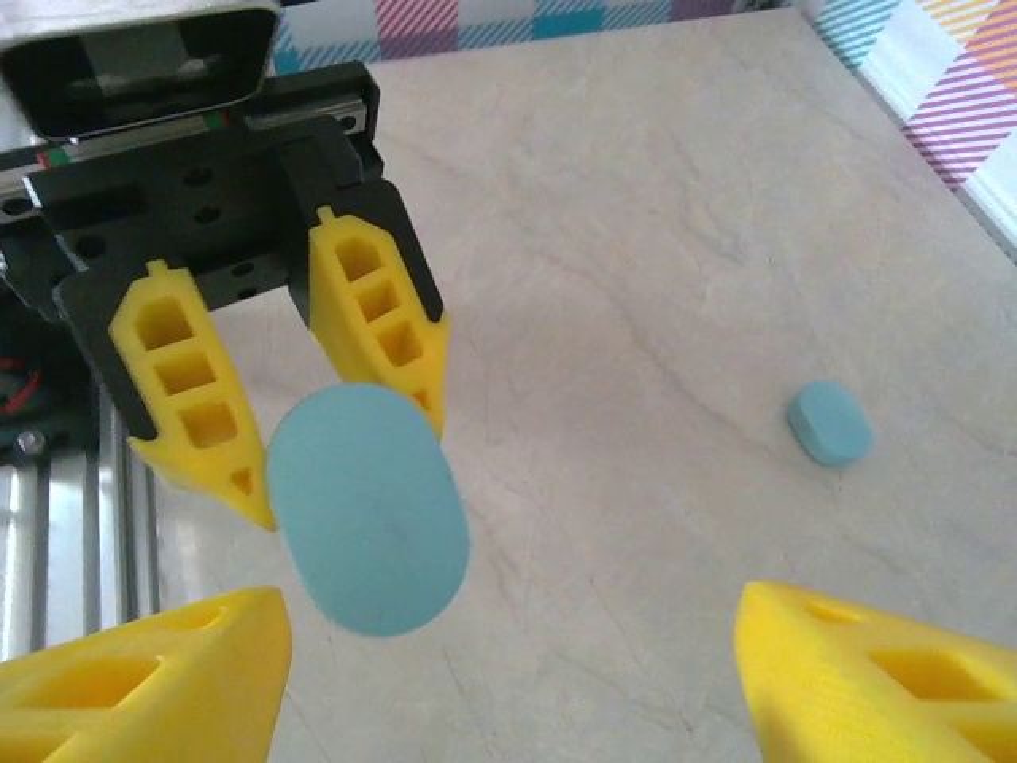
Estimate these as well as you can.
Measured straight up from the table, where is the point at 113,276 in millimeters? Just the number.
287
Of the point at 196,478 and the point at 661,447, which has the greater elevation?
point at 196,478
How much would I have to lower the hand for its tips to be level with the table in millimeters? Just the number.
298
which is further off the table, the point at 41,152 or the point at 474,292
point at 41,152
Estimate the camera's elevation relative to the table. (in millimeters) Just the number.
396
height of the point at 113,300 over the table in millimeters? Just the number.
286
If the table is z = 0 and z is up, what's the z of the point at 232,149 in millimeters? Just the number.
291
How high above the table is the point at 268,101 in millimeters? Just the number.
292
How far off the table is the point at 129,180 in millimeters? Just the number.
294
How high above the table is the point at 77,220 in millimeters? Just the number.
288
